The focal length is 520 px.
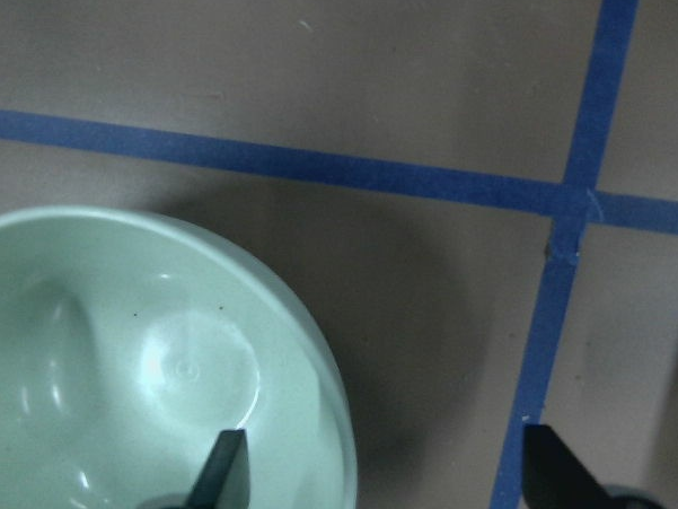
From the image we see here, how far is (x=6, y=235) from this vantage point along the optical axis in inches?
5.32

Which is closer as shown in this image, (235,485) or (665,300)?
(235,485)

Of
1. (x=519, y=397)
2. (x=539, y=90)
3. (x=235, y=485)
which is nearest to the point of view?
(x=235, y=485)

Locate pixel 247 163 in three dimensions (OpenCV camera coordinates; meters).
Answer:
(-0.031, -0.031, 0.178)

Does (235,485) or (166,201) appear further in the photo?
(166,201)

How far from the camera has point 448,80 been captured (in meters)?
0.165

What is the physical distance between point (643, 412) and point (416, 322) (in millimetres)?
84

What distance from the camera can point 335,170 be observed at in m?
0.175

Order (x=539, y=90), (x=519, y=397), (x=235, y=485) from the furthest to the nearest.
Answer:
1. (x=519, y=397)
2. (x=539, y=90)
3. (x=235, y=485)

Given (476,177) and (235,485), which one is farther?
(476,177)

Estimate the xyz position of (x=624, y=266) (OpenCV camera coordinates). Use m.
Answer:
(0.093, 0.004, 0.170)

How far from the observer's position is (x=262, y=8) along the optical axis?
0.167 m

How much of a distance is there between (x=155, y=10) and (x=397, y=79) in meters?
0.082

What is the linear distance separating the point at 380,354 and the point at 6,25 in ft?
0.565

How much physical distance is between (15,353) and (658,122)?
0.219 m

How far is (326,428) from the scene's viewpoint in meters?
0.168

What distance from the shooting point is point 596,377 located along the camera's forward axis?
0.587 feet

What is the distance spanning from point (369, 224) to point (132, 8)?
0.345 feet

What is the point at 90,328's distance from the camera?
0.189 metres

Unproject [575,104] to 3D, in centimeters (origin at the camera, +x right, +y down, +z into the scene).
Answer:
(7.3, -4.6, 16.2)

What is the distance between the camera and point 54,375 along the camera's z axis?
7.31 inches

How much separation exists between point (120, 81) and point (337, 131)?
7.6 centimetres

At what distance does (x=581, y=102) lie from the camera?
161 millimetres
